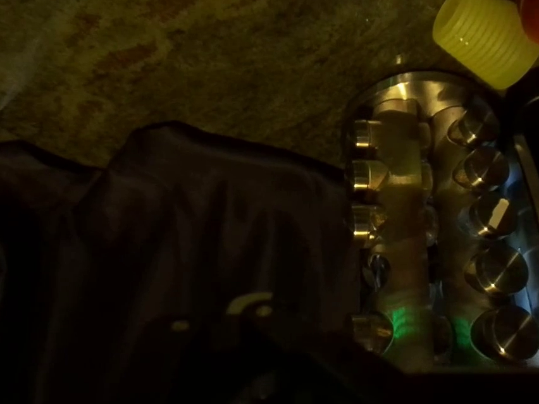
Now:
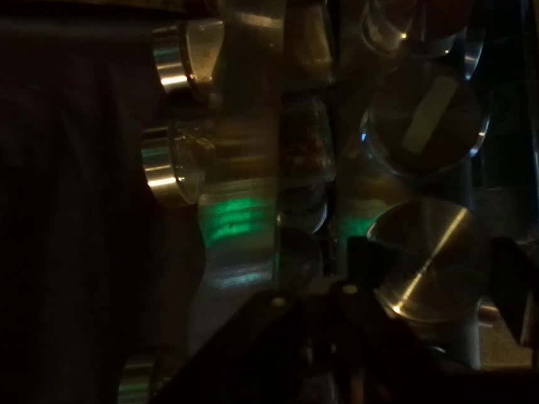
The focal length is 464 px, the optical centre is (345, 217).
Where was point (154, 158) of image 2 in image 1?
[360, 224]
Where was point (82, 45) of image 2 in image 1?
[231, 165]
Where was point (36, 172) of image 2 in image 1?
[132, 247]
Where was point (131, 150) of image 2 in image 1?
[232, 237]
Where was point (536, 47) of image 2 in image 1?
[532, 201]
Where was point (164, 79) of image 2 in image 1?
[357, 190]
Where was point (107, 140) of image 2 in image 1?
[212, 229]
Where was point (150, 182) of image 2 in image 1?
[356, 235]
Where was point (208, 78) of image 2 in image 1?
[379, 192]
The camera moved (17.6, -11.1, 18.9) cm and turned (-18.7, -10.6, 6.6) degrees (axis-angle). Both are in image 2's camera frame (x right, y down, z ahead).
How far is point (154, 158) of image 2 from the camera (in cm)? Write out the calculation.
In image 1: (360, 224)
Lens distortion: small
Without the rotation = (360, 224) rotated by (18.7, 10.6, -6.6) degrees = (443, 59)
Parallax in x = 443 - 154 = 289 px
Pixels from centre = 443 - 345 = 98 px
Depth = (focal length * move right - pixels from centre * move ahead) / parallax = (464 * 17.6 - 98 * 18.9) / 289 = (8166.4 - 1852.2) / 289 = 6314.2 / 289 = 21.8 cm
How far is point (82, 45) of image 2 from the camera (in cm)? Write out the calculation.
In image 1: (231, 165)
Lens distortion: small
Without the rotation = (231, 165) rotated by (18.7, 10.6, -6.6) degrees = (299, 14)
Parallax in x = 299 - 82 = 217 px
Pixels from centre = 299 - 345 = -46 px
Depth = (focal length * move right - pixels from centre * move ahead) / parallax = (464 * 17.6 - (-46) * 18.9) / 217 = (8166.4 - (-869.4)) / 217 = 9035.8 / 217 = 41.6 cm
